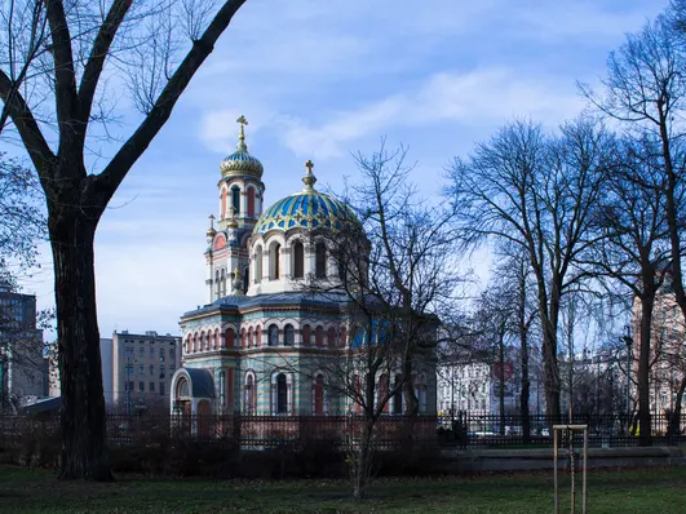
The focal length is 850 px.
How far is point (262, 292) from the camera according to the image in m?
49.7

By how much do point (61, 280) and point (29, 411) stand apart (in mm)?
19345

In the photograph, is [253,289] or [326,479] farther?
[253,289]

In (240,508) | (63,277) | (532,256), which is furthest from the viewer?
(532,256)

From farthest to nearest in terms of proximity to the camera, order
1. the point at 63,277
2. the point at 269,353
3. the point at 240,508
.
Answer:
the point at 269,353 > the point at 63,277 > the point at 240,508

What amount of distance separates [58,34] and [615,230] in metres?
16.9

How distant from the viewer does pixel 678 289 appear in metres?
23.1

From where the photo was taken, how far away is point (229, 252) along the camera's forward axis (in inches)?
2437

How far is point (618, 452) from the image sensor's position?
68.9ft

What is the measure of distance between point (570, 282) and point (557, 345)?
2724 millimetres

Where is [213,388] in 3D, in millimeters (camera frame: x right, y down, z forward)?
(-7242, 7352, 47820)

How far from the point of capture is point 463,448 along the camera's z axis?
20.2m

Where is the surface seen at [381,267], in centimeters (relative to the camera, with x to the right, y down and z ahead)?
(104, 30, 2292)

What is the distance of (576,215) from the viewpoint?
84.8ft

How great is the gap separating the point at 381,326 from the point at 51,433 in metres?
8.98

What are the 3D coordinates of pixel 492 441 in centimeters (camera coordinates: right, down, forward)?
(380, 466, 2157)

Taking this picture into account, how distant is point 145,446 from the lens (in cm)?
1915

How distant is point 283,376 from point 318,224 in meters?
19.5

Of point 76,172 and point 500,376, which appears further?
point 500,376

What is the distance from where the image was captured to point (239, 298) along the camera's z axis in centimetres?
4906

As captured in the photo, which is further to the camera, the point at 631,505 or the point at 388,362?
the point at 388,362

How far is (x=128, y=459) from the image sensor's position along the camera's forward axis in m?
19.0

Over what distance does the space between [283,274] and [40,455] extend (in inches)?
1088
